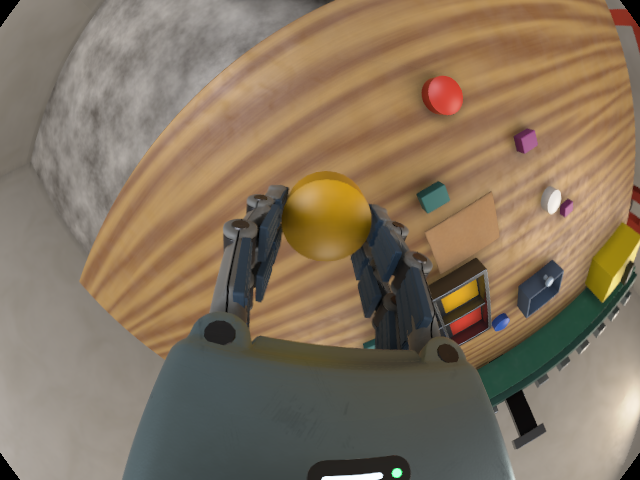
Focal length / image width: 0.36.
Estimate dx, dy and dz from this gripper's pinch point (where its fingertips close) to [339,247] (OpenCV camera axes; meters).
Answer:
(0.010, 0.006, -0.006)

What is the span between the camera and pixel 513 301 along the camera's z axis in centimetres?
47.4

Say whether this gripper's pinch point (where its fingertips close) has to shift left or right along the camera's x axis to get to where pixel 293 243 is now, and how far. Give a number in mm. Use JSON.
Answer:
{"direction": "left", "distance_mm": 18}

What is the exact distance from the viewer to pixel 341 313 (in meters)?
0.452

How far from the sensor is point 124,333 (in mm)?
1432

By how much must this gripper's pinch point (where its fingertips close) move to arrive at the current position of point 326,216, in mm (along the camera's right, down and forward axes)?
(2, -13, -17)

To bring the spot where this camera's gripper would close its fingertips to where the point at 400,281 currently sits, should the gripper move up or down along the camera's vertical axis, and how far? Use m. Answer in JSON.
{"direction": "down", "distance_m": 0.021}

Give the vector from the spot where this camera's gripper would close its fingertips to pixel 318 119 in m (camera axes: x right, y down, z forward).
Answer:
(-0.004, -0.157, 0.126)

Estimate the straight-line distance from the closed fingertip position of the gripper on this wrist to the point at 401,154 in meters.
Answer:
0.223

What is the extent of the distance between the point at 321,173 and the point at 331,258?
55mm

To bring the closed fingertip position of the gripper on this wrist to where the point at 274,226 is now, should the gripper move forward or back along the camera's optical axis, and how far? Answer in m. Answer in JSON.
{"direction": "back", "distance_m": 0.032}

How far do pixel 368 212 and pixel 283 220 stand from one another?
0.052 m

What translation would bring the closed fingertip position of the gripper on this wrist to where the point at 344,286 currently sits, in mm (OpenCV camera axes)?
(43, 86, 267)

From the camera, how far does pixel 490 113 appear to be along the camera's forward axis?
256 millimetres

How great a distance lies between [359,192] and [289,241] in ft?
0.175

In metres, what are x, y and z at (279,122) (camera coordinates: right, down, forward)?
(-0.053, -0.155, 0.276)

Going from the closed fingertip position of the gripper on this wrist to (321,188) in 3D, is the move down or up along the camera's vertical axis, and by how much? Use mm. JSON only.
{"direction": "up", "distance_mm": 28}

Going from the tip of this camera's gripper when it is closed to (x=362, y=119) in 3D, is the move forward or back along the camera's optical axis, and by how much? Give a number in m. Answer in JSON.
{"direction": "forward", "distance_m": 0.126}

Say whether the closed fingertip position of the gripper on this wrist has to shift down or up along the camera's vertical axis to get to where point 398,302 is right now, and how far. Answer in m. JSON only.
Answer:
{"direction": "down", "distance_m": 0.029}

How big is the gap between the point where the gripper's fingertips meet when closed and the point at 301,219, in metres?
0.023
